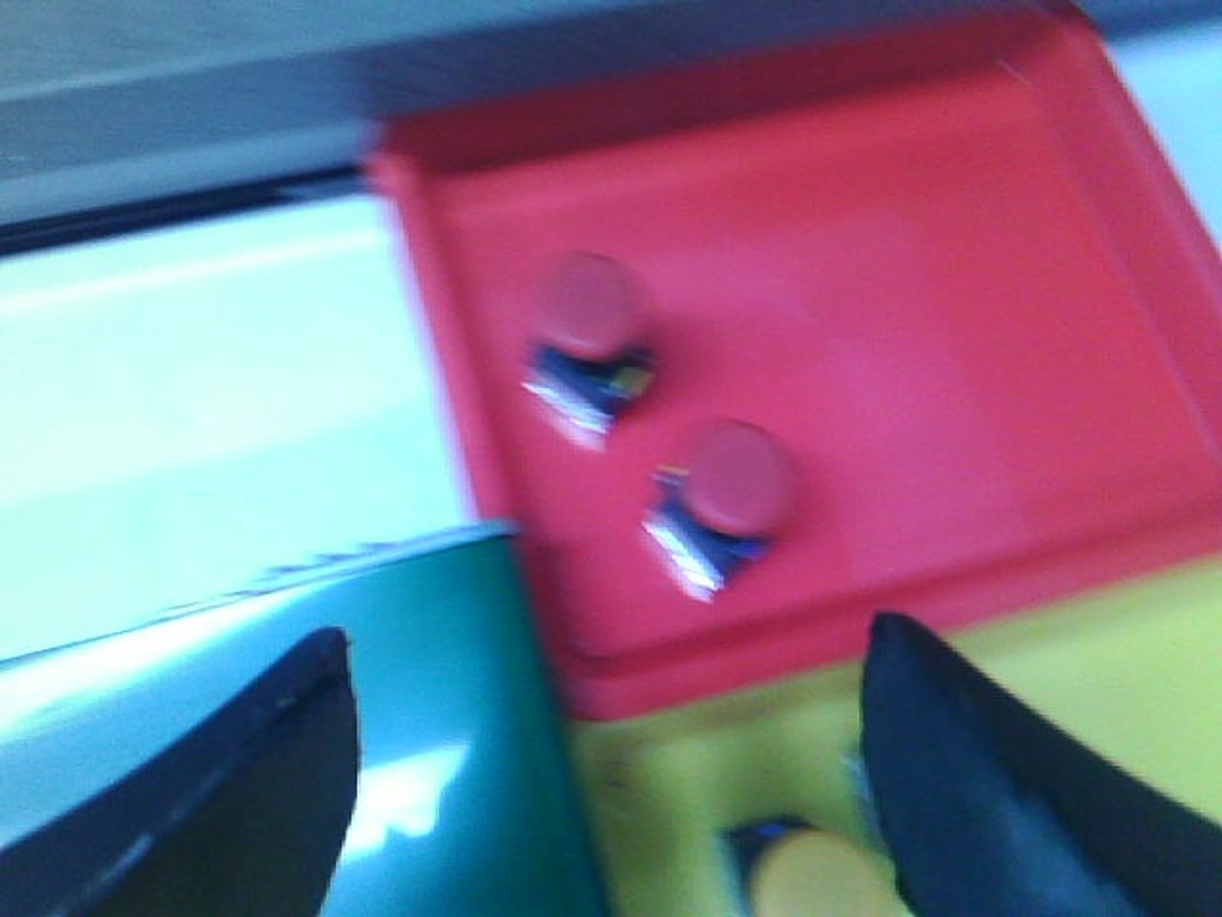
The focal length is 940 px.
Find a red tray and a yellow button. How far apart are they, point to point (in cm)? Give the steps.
Red tray: pixel (923, 253), depth ≈ 41.8 cm
Yellow button: pixel (812, 874), depth ≈ 26.4 cm
Offset in the image plane ≈ 21.9 cm
Depth offset = 41.8 - 26.4 = 15.4 cm
Straight-line distance = √(offset in the image plane² + depth offset²) = √(21.9² + 15.4²) = 26.8 cm
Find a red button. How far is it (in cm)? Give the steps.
Location: (739, 486)
Edges: (728, 533), (754, 427)
Span in pixels = √((754 - 728)² + (533 - 427)²) = 109 px
True span ≈ 3.5 cm
Depth = focal length × true span / span in pixels = 940 × 3.5 / 109 = 30.2 cm
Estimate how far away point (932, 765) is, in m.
0.094
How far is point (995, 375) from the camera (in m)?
0.401
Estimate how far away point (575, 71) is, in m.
0.359
